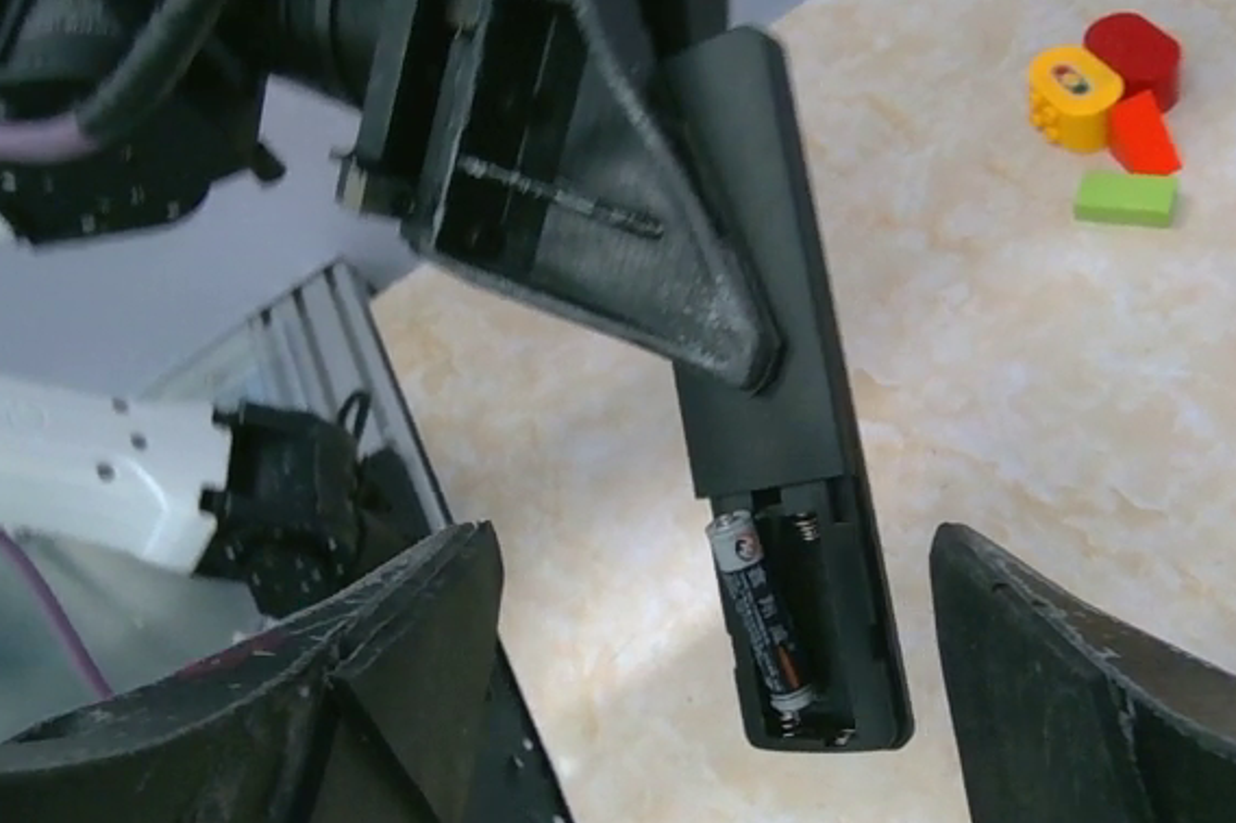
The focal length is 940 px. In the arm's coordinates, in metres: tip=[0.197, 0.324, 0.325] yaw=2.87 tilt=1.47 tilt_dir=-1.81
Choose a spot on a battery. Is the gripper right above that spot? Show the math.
Battery: pixel (736, 545)
Spot straight below the gripper: (800, 652)
Gap right in the image ≈ -0.009 m
Gap up in the image ≈ 0.018 m
Image right, in the arm's axes = (cos(yaw), sin(yaw)) = (cos(2.87), sin(2.87)) = (-0.963, 0.268)
Image up, in the arm's axes = (-sin(yaw), cos(yaw)) = (-0.268, -0.963)
Move = gap right × image right + gap up × image up = -0.009 × (-0.963, 0.268) + 0.018 × (-0.268, -0.963) = (0.004, -0.020) m
Goal = tip + move = (0.197, 0.324) + (0.004, -0.020) = (0.201, 0.304) m
Distance to move = √(0.004² + (-0.020)²) = 0.02040 m
Lined up (within 0.02 m)? 0.02040 ≥ 0.02, so no
